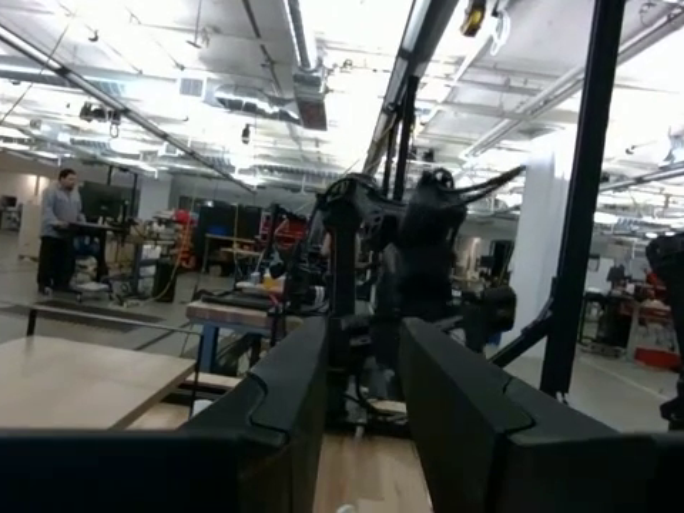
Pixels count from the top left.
- Tell me if point 66,126 is farther away than point 284,57. Answer yes or no.
- yes
- how far is it point 27,147 to point 230,66
Use a full sentence.
- The vector from point 27,147 to point 230,66 has a length of 2.5 metres.
- Estimate depth: point 27,147. Tell me briefly.
- The depth of point 27,147 is 4.9 metres.
- I need to know which is nearer the camera, point 308,26 or point 200,64. Use a full sentence.
- Out of point 308,26 and point 200,64, closest to the camera is point 308,26.
- Tell me the distance between the camera and point 230,66. Tell me briefly.
- The image puts point 230,66 at a depth of 4.4 metres.
- What is the distance between point 284,57 and point 66,126, measured point to point? Tell me briefly.
- The estimated distance from point 66,126 to point 284,57 is 2.7 metres.
